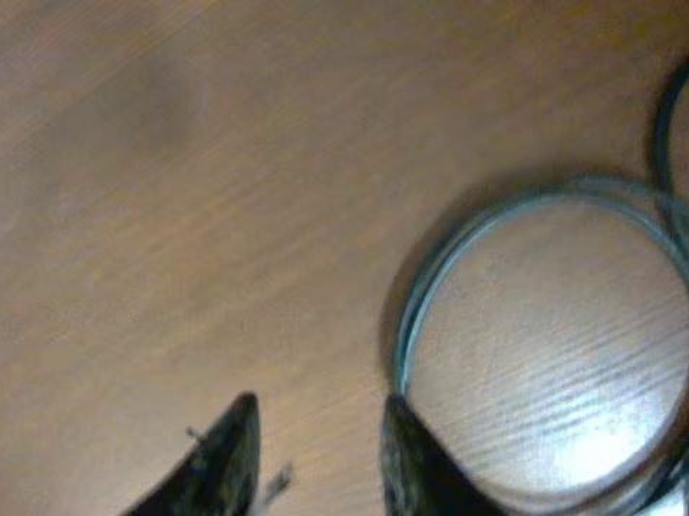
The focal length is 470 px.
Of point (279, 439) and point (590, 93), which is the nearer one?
point (590, 93)

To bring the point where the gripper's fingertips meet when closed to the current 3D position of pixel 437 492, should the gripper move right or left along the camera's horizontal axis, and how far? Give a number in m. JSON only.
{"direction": "right", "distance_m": 0.017}

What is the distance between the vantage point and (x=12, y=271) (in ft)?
0.825

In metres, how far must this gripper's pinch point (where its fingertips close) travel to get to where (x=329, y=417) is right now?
0.158

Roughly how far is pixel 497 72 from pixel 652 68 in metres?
0.068

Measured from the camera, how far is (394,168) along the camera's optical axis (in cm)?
23.0

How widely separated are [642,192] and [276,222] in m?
0.174

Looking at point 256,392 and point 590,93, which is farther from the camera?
point 256,392

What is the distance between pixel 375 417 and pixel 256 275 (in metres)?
0.096

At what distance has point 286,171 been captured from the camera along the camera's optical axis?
0.769 feet

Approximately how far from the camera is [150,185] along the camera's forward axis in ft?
0.789

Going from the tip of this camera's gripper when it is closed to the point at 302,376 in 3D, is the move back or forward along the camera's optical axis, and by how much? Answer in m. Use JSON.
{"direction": "forward", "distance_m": 0.149}

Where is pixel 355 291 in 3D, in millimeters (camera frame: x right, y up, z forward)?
(5, -17, 238)

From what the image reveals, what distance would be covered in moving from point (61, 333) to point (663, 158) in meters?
0.320

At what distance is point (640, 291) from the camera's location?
22.7 cm

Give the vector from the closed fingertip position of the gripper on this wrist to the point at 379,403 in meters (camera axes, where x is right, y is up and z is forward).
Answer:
(0.023, -0.041, 0.147)

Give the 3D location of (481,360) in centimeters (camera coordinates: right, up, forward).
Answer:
(6.8, -5.1, 23.6)

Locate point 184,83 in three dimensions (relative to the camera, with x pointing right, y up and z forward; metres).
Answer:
(-0.082, 0.090, 0.234)

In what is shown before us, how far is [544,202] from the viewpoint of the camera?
22.7 cm

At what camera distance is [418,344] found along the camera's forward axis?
0.238 metres

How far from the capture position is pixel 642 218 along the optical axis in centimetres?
22.4

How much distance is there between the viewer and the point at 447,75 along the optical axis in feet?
0.736

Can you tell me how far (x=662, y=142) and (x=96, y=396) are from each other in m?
0.316

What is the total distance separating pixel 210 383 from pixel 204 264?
0.065 metres
